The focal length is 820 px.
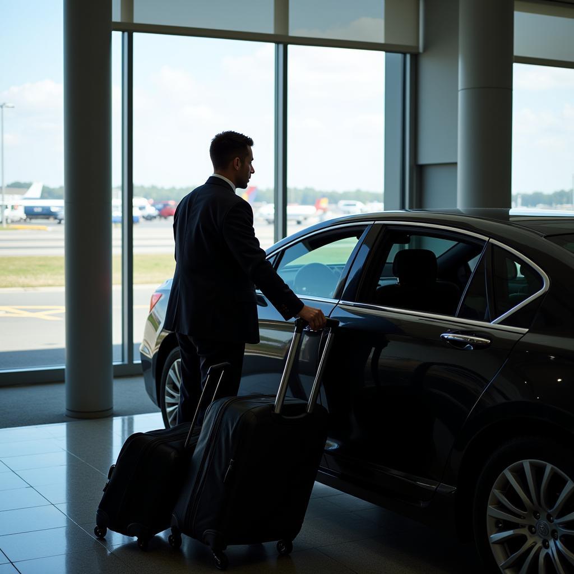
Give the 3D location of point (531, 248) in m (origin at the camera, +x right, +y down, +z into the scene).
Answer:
(0.87, -0.14, 2.93)

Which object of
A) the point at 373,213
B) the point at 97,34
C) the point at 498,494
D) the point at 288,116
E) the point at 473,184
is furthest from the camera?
the point at 288,116

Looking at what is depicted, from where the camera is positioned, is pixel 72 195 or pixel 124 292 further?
pixel 124 292

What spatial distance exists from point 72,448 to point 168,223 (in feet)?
10.7

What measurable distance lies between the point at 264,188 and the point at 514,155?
2.98 metres

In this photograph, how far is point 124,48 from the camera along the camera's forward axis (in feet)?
24.8

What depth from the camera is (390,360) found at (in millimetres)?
3252

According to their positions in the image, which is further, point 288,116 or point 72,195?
point 288,116

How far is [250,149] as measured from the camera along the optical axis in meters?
3.90

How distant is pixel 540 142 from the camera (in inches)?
368

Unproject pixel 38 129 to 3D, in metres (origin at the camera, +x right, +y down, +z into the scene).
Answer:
(-2.24, -1.42, 7.45)

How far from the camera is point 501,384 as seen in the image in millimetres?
2766

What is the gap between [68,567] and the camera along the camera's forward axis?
328cm

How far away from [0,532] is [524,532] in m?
2.28

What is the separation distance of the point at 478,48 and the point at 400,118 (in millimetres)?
2279

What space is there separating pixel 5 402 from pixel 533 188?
241 inches

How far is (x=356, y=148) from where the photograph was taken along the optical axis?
8906mm

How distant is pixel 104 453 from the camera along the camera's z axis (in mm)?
5070

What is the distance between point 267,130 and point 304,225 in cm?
105

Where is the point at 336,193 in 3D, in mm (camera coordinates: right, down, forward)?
(523, -995, 8797)

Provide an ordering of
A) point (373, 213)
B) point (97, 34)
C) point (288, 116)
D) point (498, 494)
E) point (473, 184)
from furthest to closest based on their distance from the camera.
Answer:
point (288, 116) > point (473, 184) > point (97, 34) > point (373, 213) > point (498, 494)

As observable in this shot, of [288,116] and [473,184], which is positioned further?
[288,116]

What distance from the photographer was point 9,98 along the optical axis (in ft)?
23.9
